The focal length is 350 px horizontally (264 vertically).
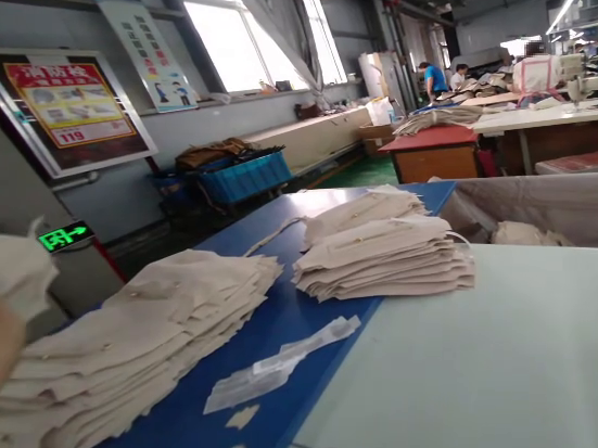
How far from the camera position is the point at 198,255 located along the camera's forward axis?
76.6cm

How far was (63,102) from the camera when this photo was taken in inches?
104.06

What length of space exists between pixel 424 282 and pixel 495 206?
70.9 centimetres

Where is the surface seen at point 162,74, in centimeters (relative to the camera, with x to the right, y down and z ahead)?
(-115.1, -169.5, 315.5)

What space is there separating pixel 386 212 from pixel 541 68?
8.879ft

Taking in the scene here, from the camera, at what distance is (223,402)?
51.5 centimetres

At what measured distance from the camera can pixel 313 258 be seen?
24.36 inches

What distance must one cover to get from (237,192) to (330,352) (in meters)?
2.318

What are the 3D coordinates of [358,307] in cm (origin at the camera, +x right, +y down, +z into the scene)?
(9.8, 17.6, 59.6)

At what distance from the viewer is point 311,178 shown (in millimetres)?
3928

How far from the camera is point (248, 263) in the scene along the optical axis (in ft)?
2.358

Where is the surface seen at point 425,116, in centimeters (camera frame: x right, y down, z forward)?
(89.5, -102.8, 230.7)

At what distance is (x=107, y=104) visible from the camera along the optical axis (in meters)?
2.827

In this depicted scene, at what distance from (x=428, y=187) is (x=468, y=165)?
0.884 metres

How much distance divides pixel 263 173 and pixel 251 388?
245.1 cm

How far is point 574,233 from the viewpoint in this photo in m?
0.993

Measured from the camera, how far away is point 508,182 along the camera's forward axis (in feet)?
3.285
